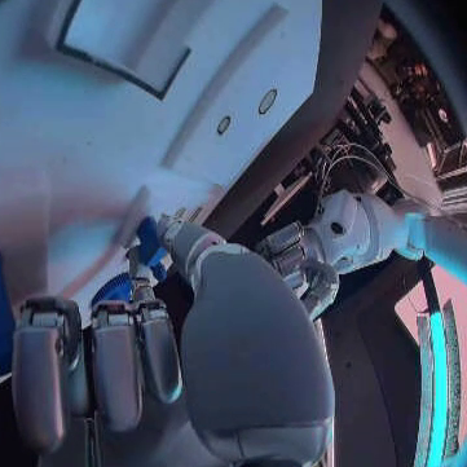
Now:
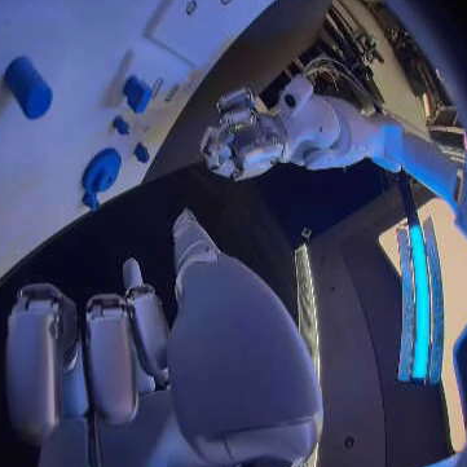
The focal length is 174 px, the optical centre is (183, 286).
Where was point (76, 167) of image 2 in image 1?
[84, 299]
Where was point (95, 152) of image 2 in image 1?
[105, 282]
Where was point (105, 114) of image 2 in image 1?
[115, 253]
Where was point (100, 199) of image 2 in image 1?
hidden
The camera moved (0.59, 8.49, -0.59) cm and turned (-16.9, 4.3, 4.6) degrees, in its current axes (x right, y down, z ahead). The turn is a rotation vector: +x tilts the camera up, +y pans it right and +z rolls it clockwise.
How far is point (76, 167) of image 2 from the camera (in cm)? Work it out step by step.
Match in image 1: (84, 299)
Lens distortion: too large to triangulate
Depth ≈ 16.6 cm
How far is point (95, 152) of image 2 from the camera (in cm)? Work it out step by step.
Match in image 1: (105, 282)
Lens distortion: too large to triangulate
Depth ≈ 17.5 cm
